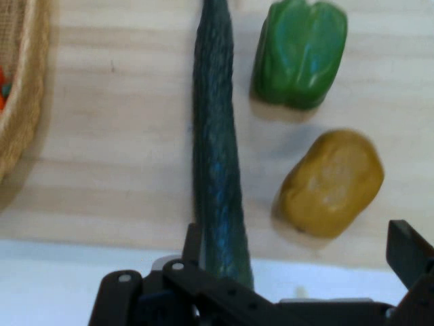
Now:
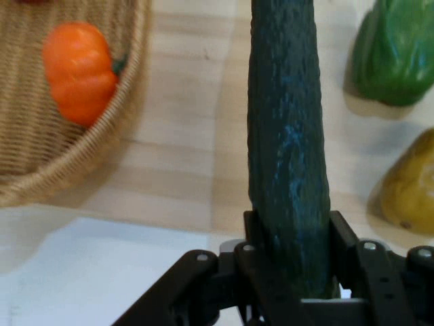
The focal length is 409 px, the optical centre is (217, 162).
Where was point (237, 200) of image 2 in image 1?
[147, 213]
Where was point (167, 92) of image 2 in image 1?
[73, 106]
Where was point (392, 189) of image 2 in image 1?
[285, 196]
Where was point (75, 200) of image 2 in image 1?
out of view
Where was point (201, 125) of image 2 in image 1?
[109, 139]
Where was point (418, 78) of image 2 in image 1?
[310, 84]
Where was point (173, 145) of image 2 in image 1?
[81, 161]
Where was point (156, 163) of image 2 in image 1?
[63, 181]
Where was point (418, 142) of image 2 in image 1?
[311, 147]
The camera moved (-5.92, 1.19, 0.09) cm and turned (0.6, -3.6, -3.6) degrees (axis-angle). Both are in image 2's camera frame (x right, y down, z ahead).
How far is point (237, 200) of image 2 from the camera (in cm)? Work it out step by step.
Same point in image 1: (147, 213)
Lens distortion: small
Corrected for the turn = (147, 213) rotated by (-0.6, 3.6, 3.6) degrees = (170, 213)
Parallax in x = 170 - 237 = -67 px
Pixels from centre = 170 - 217 = -47 px
Depth = (focal length * move right - pixels from centre * move ahead) / parallax = (409 * (-5.92) - (-47) * 0.09) / (-67) = (-2421.28 - (-4.23)) / (-67) = -2417.05 / (-67) = 36.1 cm
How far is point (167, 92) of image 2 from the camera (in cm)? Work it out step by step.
Same point in image 1: (73, 106)
Lens distortion: small
Corrected for the turn = (73, 106) rotated by (-0.6, 3.6, 3.6) degrees = (105, 103)
Parallax in x = 105 - 167 = -62 px
Pixels from centre = 105 - 217 = -112 px
Depth = (focal length * move right - pixels from centre * move ahead) / parallax = (409 * (-5.92) - (-112) * 0.09) / (-62) = (-2421.28 - (-10.08)) / (-62) = -2411.2 / (-62) = 38.9 cm
